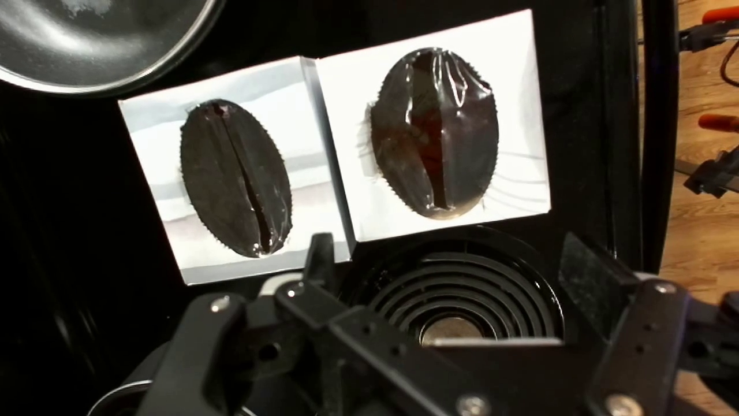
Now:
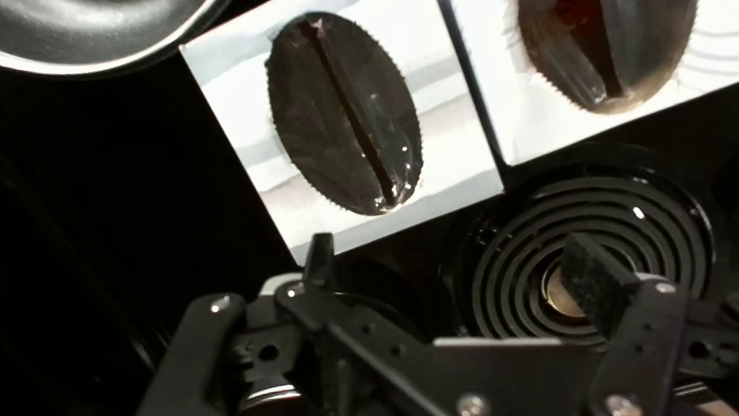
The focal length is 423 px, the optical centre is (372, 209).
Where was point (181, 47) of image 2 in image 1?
[120, 102]
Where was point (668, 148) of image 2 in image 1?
[537, 242]
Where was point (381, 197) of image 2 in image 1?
[258, 244]
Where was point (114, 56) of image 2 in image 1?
[83, 81]
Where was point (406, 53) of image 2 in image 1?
[288, 144]
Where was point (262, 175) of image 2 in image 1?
[167, 208]
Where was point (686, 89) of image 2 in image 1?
[490, 213]
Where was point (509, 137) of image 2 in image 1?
[358, 220]
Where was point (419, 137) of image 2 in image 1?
[290, 206]
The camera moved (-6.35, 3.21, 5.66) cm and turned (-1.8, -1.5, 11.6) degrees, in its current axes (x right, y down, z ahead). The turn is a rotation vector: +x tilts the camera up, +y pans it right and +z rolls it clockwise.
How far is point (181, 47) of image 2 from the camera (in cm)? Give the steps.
In image 1: (120, 102)
Lens distortion: small
Without the rotation = (120, 102) rotated by (1.8, 1.5, -11.6) degrees = (116, 141)
Parallax in y = 141 - 47 = 94 px
Pixels from centre = 141 - 209 = -68 px
Depth = (focal length · move down - pixels from centre · move ahead) / parallax = (423 · 3.21 - (-68) · 5.66) / 94 = (1357.83 - (-384.88)) / 94 = 1742.71 / 94 = 18.5 cm
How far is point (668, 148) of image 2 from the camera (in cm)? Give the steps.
In image 1: (537, 242)
Lens distortion: small
Without the rotation = (537, 242) rotated by (1.8, 1.5, -11.6) degrees = (552, 194)
Parallax in x = 552 - 668 = -116 px
Pixels from centre = 552 - 372 = 180 px
Depth = (focal length · move right - pixels from centre · move ahead) / parallax = (423 · (-6.35) - 180 · 5.66) / (-116) = (-2686.05 - 1018.8) / (-116) = -3704.85 / (-116) = 31.9 cm
